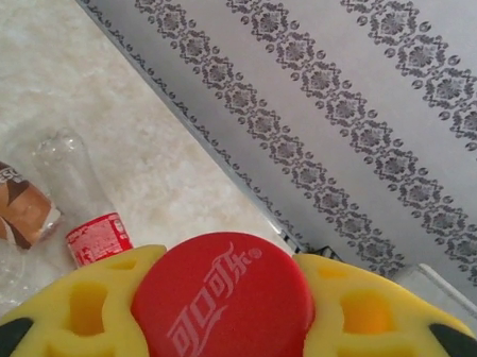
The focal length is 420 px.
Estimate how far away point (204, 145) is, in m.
0.77
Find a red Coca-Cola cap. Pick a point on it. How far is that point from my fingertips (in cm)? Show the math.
Where the fingertips would meet: pixel (228, 275), depth ~ 9.4 cm
Red Coca-Cola cap: pixel (221, 306), depth ~ 6.7 cm
Ahead = object depth - fingertip depth = 6.7 - 9.4 = -2.7 cm
Right of the fingertips ~ -0.1 cm
Down from the fingertips ~ -0.5 cm
Straight-line distance = sqrt(ahead**2 + right**2 + down**2) = sqrt((-2.7)**2 + (-0.1)**2 + (-0.5)**2) = 2.7 cm
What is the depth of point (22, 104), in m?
0.54
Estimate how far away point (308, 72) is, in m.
0.65
